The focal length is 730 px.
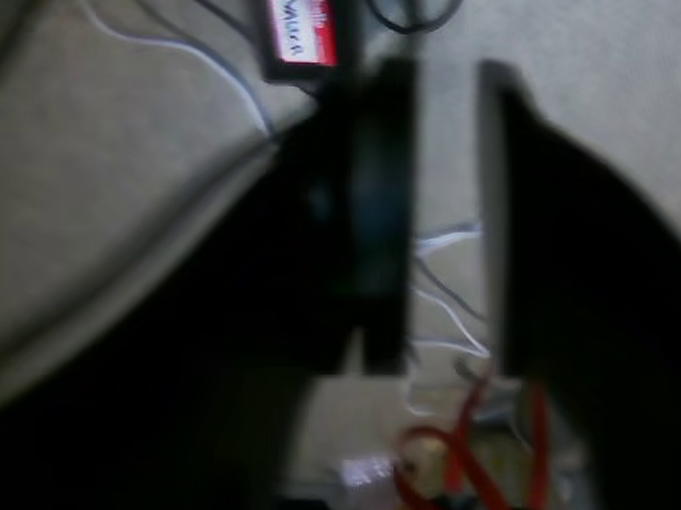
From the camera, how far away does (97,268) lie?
1089mm

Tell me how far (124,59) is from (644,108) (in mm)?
568

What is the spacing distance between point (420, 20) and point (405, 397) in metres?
0.782

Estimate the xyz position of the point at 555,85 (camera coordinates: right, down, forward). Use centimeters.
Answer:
(23.5, -18.4, 75.7)

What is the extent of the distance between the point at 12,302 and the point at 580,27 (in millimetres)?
915

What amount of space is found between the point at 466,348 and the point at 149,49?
0.674 m

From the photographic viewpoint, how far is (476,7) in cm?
69.3

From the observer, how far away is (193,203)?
962 mm

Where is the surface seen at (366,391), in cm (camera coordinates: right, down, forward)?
(5.3, 23.5, 132.0)

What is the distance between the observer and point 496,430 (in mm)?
1382

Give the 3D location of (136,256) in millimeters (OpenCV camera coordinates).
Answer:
(-274, -1, 1059)

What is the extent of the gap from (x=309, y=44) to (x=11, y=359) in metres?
0.907

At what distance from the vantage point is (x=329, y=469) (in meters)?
1.589

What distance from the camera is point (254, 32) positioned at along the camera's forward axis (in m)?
0.637

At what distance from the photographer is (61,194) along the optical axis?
0.972 metres

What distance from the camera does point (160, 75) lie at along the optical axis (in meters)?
0.804

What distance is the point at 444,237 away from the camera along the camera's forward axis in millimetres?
972
